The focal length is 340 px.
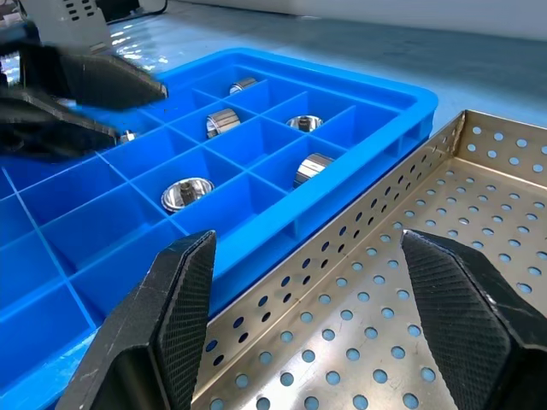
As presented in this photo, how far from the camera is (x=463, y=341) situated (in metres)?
0.070

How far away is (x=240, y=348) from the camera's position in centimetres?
15.9

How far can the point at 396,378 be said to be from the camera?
14.4cm

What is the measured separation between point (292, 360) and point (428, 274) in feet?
0.299

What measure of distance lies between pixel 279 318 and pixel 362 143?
10.6 centimetres

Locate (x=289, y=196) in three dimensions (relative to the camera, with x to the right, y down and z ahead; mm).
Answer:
(11, -4, 160)

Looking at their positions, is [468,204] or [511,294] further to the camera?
[468,204]

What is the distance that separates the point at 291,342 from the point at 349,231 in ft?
0.225

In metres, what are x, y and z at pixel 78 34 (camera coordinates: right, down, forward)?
(-0.332, -0.302, 0.591)

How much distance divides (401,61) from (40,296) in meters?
0.432

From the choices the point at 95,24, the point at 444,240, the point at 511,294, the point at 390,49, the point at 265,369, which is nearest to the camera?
the point at 511,294

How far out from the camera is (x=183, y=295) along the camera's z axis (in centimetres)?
7.1

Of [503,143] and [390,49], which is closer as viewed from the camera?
[503,143]

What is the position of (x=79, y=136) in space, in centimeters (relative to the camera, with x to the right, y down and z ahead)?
(-6.8, -2.5, 12.2)

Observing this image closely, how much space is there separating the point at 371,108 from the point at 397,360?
17.1 cm

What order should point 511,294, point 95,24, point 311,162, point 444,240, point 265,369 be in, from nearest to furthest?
point 511,294 → point 444,240 → point 265,369 → point 311,162 → point 95,24

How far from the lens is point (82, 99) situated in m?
0.165

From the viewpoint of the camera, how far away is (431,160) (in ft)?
0.786

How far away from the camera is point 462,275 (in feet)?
0.235

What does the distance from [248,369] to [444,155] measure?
0.686ft

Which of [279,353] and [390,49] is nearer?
[279,353]

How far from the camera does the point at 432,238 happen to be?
8.9 centimetres

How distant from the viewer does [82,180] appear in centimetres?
22.8
